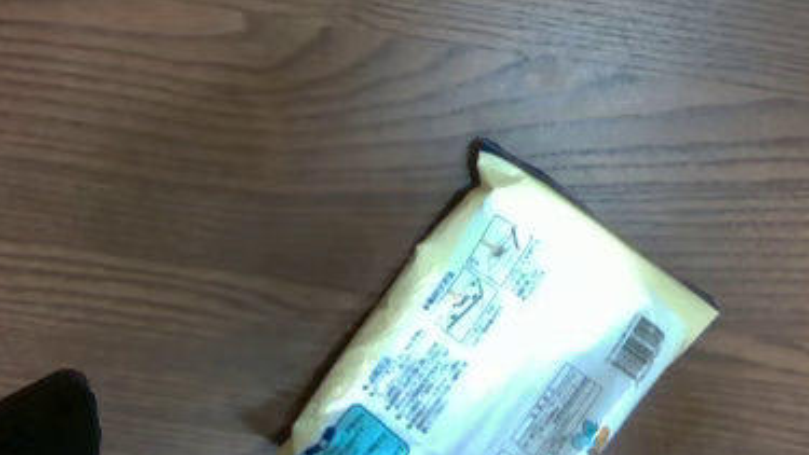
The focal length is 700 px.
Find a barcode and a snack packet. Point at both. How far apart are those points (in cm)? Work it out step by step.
Barcode: pixel (637, 348), depth ≈ 31.0 cm
Snack packet: pixel (523, 335), depth ≈ 31.8 cm
Gap in the image plane ≈ 5.0 cm
Depth gap = 31.8 - 31.0 = 0.8 cm
Total distance = sqrt(gap in the image plane^2 + depth gap^2) = sqrt(5.0^2 + 0.8^2) = 5.1 cm
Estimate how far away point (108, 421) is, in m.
0.34
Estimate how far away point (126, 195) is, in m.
0.33
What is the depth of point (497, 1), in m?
0.34
